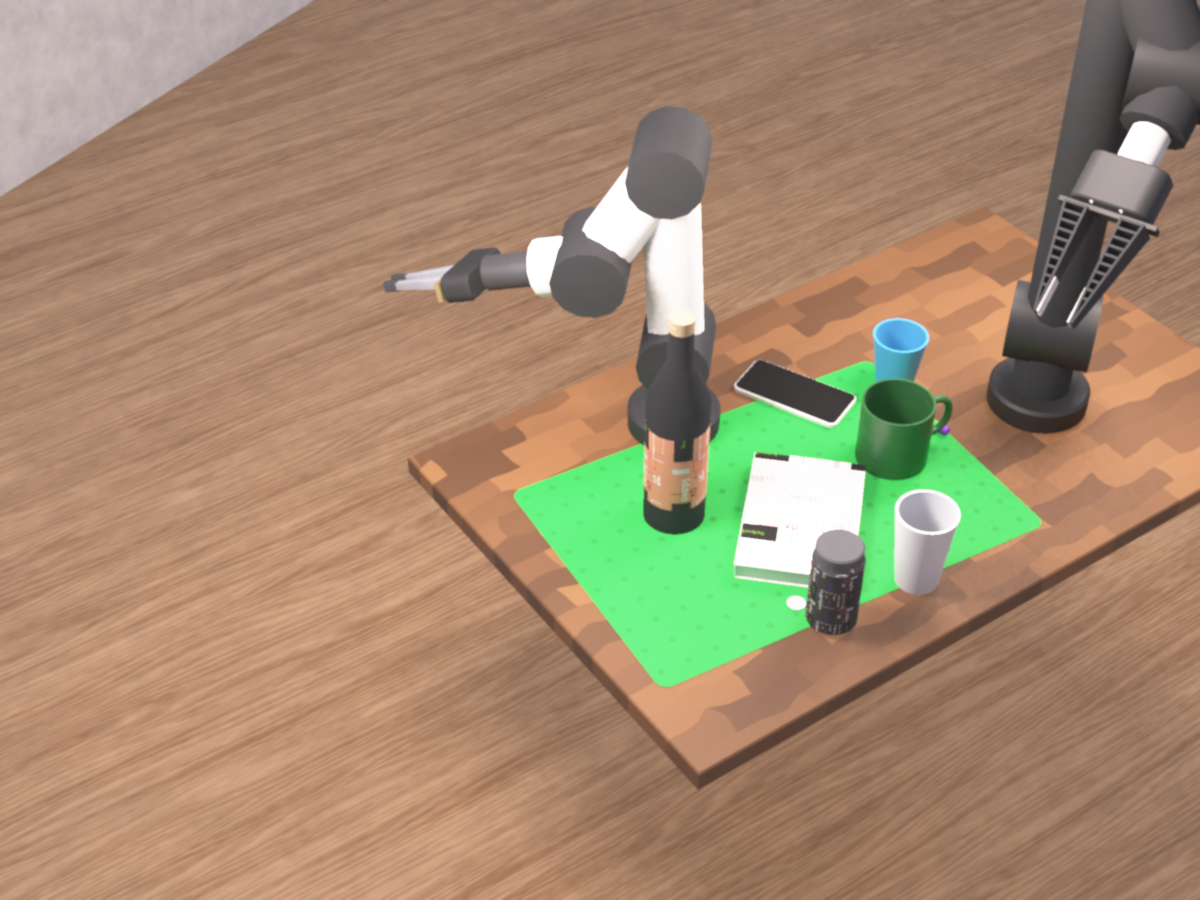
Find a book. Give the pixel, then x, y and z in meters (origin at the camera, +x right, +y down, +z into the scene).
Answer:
[794, 514], at (0.234, 0.078, 2.164)

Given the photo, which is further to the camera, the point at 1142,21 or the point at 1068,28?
the point at 1068,28

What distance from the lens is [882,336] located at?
2369 mm

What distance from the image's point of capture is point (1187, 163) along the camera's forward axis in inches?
159.99

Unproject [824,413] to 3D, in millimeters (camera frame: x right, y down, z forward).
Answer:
(291, -47, 2326)

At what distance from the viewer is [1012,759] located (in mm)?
2788

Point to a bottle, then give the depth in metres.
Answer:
(677,435), 2.063 metres

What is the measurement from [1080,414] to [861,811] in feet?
2.459

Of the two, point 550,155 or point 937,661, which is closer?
point 937,661

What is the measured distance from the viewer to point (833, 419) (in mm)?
2317

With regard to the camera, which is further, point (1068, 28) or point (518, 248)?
point (1068, 28)

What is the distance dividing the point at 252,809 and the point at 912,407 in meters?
1.182

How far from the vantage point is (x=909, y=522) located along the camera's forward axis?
209.0cm

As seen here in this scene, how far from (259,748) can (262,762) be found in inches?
1.13

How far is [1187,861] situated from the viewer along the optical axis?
2647 mm

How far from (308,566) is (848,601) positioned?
1342 mm

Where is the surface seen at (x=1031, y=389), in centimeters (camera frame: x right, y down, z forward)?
(55.3, -7.8, 230.1)

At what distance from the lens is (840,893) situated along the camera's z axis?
8.542 ft

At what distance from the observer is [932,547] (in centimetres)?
203.2
